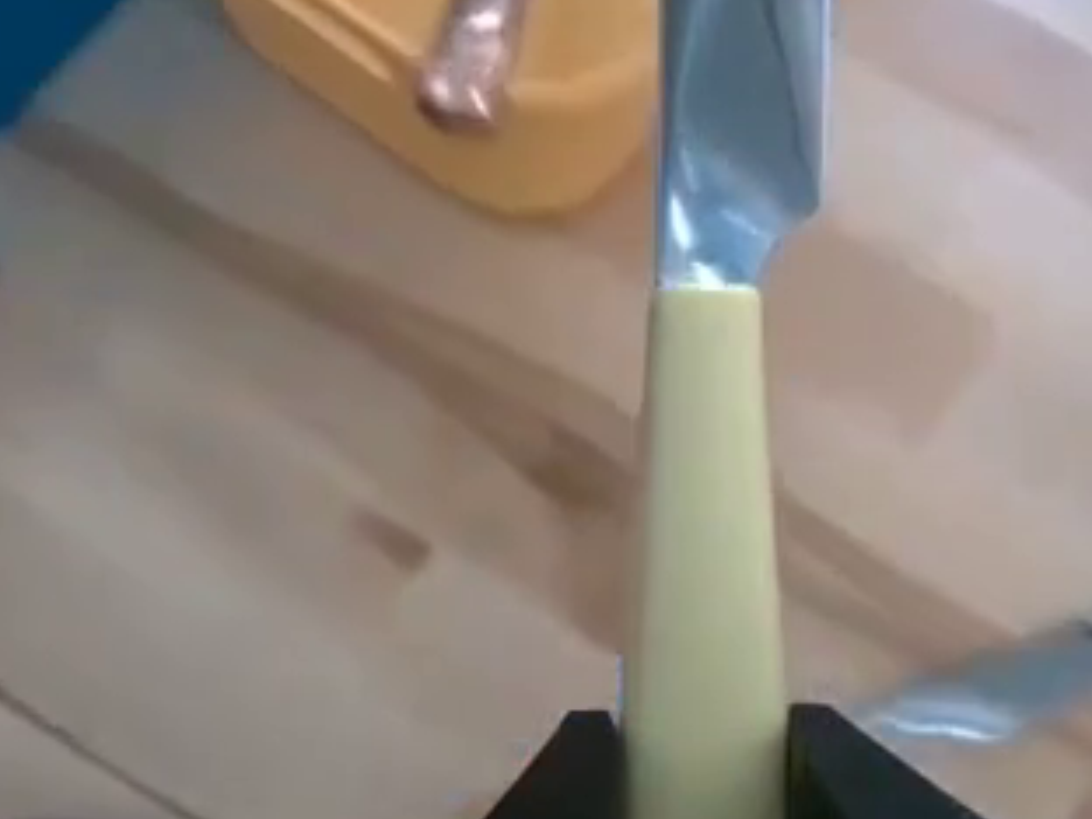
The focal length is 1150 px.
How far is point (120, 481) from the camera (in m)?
0.284
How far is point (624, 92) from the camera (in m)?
0.229
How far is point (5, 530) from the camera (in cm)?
27.9
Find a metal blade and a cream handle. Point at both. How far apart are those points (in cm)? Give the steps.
Metal blade: at (729, 134), depth ≈ 10.5 cm
Cream handle: at (705, 621), depth ≈ 10.1 cm
Offset in the image plane ≈ 4.5 cm
Depth offset = 10.5 − 10.1 = 0.4 cm
Distance = √(offset in the image plane² + depth offset²) = √(4.5² + 0.4²) = 4.5 cm
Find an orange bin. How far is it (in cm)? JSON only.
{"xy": [544, 159], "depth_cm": 25.4}
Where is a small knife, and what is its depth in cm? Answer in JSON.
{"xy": [1037, 673], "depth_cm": 28.8}
